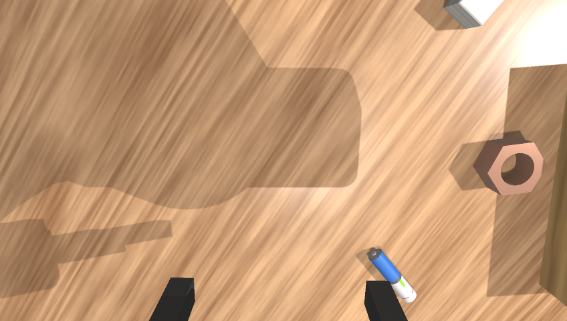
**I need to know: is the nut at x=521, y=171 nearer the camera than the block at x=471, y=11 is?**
no

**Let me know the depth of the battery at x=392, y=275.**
It's about 24.5 centimetres away.

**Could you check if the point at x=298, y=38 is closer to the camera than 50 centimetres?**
yes

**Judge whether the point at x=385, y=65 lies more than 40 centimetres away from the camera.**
no

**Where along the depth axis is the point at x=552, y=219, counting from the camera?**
Depth: 24.5 centimetres.

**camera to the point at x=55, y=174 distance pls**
23.1 centimetres.

